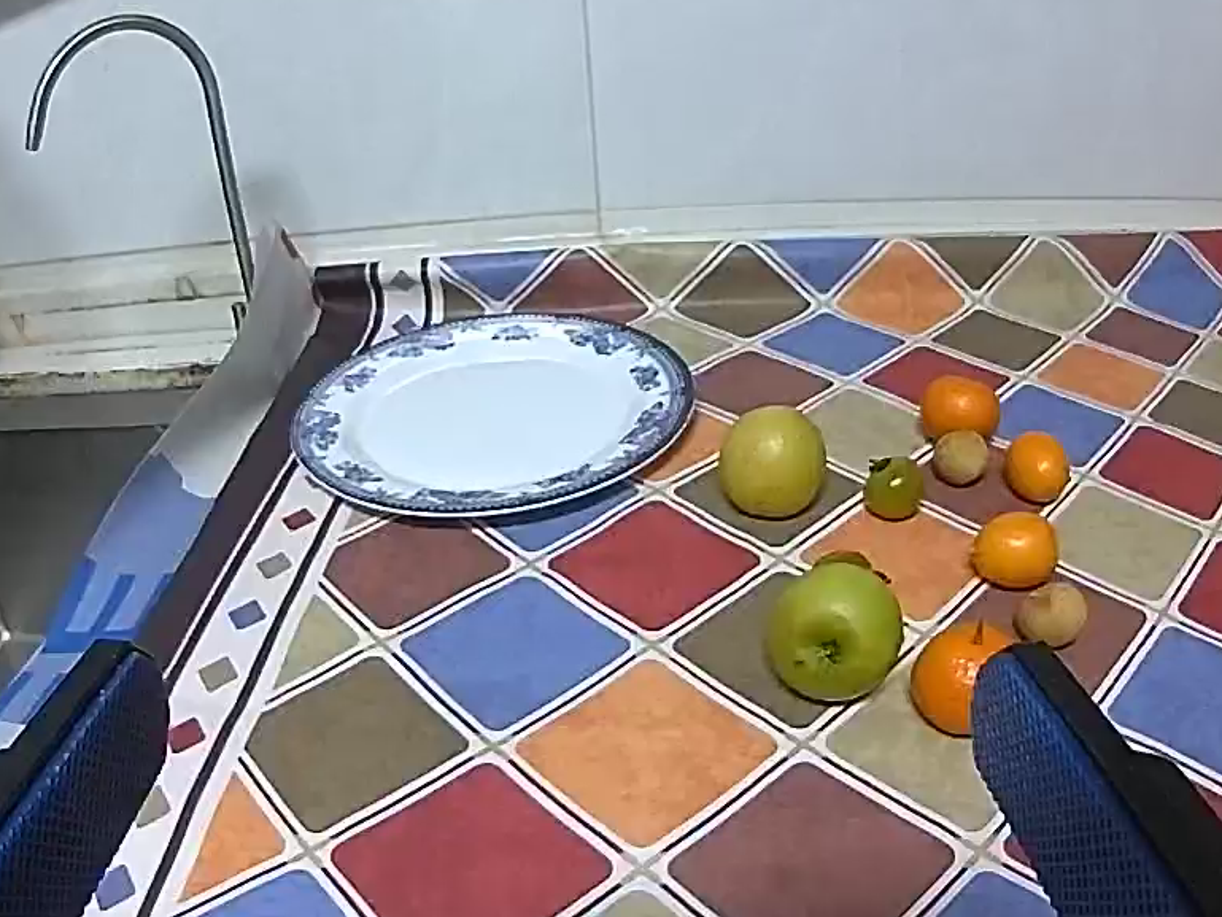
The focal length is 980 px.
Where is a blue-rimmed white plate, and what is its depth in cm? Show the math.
Position in the image: (490, 417)
Endpoints: (295, 438), (691, 394)
Size in pixels = √((691 - 295)² + (438 - 394)²) = 398 px
Actual size ≈ 21.7 cm
Distance = focal length · actual size / size in pixels = 980 · 21.7 / 398 = 53.4 cm
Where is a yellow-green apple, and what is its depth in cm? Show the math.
Position in the image: (773, 461)
Endpoints: (773, 406), (773, 522)
Size in pixels = 522 - 406 = 116 px
Actual size ≈ 5.2 cm
Distance = focal length · actual size / size in pixels = 980 · 5.2 / 116 = 43.9 cm
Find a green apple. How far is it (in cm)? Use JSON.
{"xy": [836, 631], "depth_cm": 32.1}
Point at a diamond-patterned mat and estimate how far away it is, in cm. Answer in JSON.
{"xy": [582, 851], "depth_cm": 28.7}
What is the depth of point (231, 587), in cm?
41.9
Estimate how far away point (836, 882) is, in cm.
26.5
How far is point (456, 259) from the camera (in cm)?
65.3
